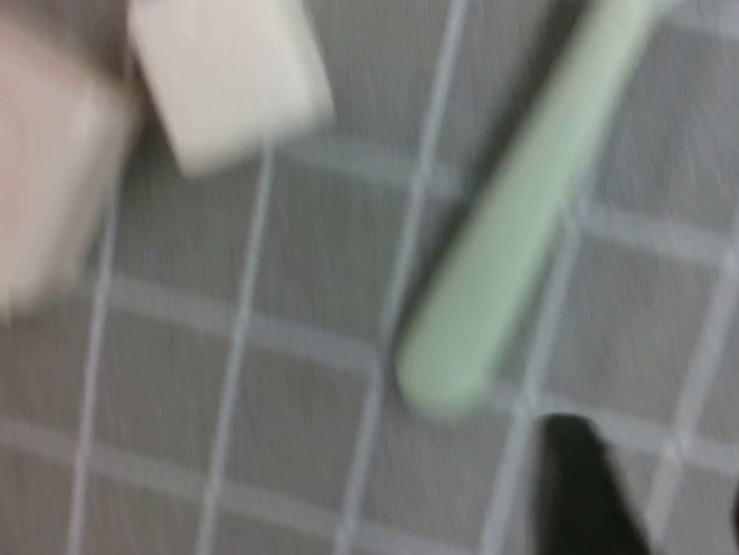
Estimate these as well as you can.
Estimate the camera's range to the point at column 41, row 393. Report lengths in metres. -> The image puts the point at column 41, row 393 at a depth of 0.232 metres.
Now find how far the point at column 466, row 478 is from the point at column 346, row 456. Report lengths in metres. -> The point at column 346, row 456 and the point at column 466, row 478 sit about 0.035 metres from each other.
Which is the far one, the point at column 278, row 46 or the point at column 114, row 198? -> Of the two, the point at column 278, row 46 and the point at column 114, row 198, the farther is the point at column 114, row 198.
Checking: how far is the point at column 27, row 550 from my camera right now? Report lengths in metres. -> The depth of the point at column 27, row 550 is 0.247 metres.
I'd like the distance from the camera to the point at column 346, row 456. Report lengths in metres. -> From the viewpoint of this photo, the point at column 346, row 456 is 0.217 metres away.
I'd like the distance from the camera to the point at column 466, row 478. Report lengths in metres. -> From where the picture was taken, the point at column 466, row 478 is about 0.211 metres away.
Report the depth value at the point at column 221, row 539. Report lengths in metres. -> The z-distance from the camera to the point at column 221, row 539 is 0.232 metres.
